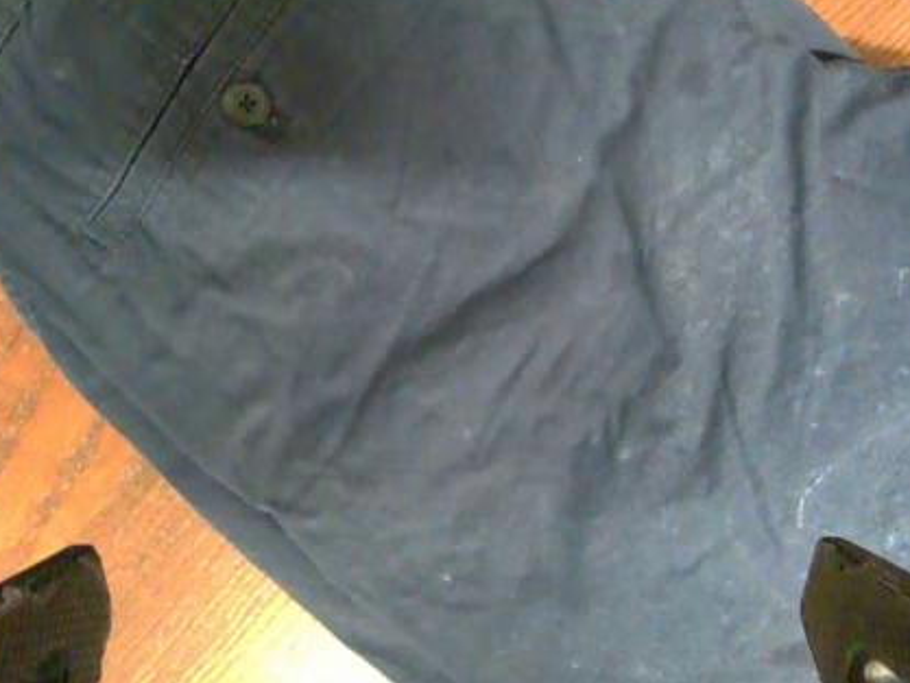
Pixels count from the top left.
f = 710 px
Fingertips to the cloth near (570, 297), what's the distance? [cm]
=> 16.6 centimetres
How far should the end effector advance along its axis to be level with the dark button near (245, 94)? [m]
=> 0.174 metres
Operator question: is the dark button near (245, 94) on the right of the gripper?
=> No
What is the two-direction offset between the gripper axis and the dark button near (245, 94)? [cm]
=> 6.9 centimetres to the left, then 4.8 centimetres up
